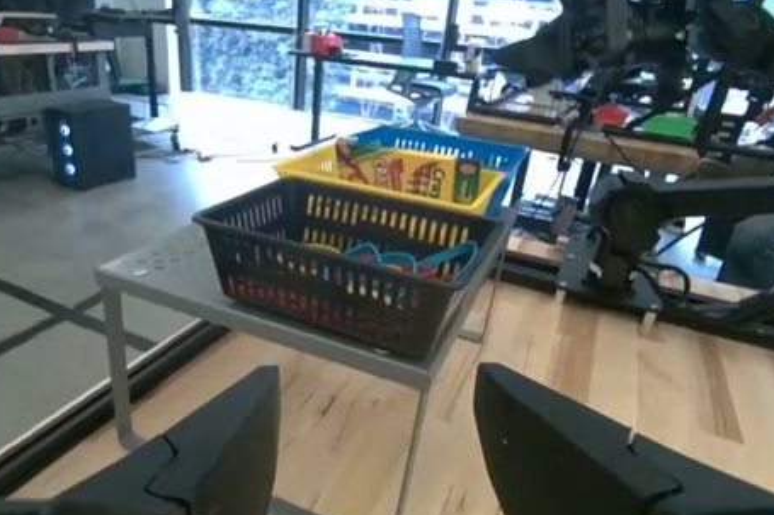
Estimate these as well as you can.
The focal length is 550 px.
Say which of the blue basket at pixel 504,157 and the black basket at pixel 387,306 is closer to the gripper's fingertips. Return JSON. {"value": "black basket"}
